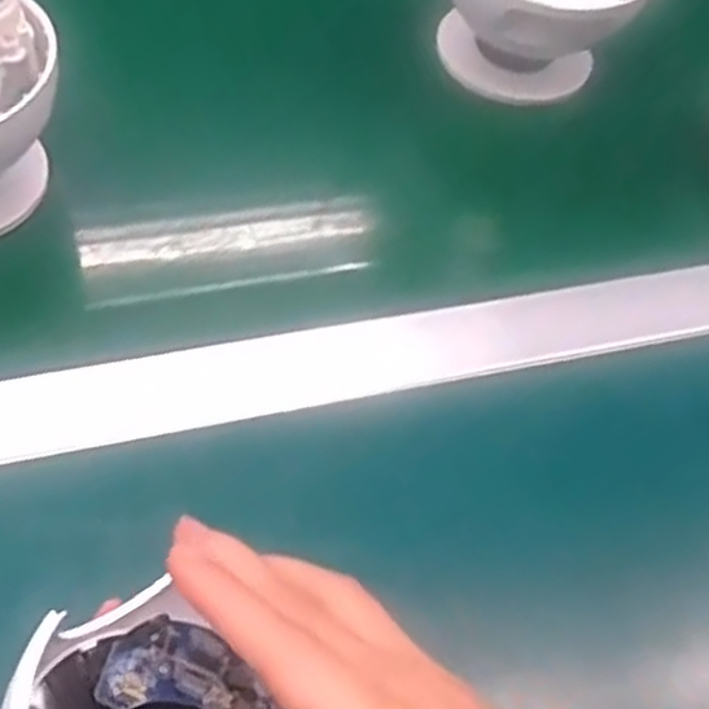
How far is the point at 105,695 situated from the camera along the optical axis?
0.25 meters

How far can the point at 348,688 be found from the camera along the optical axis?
0.709ft

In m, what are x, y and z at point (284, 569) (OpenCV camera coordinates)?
(-0.021, 0.063, 0.267)

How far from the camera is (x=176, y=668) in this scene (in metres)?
0.26

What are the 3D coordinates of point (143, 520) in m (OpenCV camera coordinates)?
(-0.087, 0.068, 0.374)

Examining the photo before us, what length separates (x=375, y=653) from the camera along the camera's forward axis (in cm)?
23.8

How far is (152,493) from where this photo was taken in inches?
15.00

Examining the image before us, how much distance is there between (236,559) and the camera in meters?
0.26

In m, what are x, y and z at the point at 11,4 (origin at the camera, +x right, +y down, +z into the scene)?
(-0.154, -0.156, 0.412)

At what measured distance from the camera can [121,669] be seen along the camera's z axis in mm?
252

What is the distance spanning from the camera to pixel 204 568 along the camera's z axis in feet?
0.76

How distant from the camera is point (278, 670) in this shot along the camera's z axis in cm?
21.6
